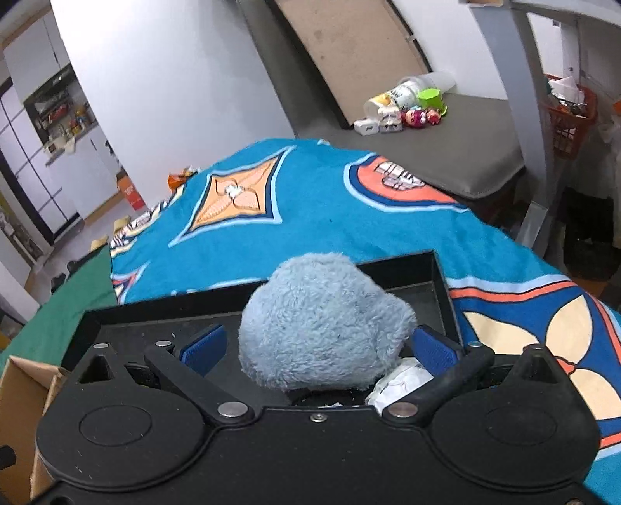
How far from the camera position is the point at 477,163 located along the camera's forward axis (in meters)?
0.332

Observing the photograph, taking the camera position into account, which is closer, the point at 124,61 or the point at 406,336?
the point at 406,336

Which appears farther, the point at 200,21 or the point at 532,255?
the point at 200,21

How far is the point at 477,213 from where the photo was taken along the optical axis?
289 millimetres

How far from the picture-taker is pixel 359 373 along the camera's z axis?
0.133m

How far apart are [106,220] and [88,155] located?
589 mm

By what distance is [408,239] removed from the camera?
236 mm

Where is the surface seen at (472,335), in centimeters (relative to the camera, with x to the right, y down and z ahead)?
(9.7, 5.0, 15.9)

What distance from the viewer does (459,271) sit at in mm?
193

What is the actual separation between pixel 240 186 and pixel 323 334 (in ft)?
1.104

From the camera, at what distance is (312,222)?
11.86 inches

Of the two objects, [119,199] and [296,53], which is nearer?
[296,53]

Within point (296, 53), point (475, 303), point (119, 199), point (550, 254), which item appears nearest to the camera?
point (475, 303)

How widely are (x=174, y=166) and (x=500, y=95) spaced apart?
1.350m

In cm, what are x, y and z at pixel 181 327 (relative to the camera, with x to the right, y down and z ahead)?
(-12.9, 6.7, 24.5)

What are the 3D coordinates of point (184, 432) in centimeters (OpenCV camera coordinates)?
(-2.7, 3.5, 4.5)

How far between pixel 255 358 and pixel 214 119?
1399mm

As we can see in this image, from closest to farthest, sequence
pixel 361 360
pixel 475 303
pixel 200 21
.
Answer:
pixel 361 360 < pixel 475 303 < pixel 200 21

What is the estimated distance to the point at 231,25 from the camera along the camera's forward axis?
3.331ft

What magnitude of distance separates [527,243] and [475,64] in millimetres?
436

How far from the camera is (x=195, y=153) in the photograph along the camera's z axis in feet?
4.149

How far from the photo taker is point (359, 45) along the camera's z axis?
20.94 inches

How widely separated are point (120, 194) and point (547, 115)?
2.695 metres
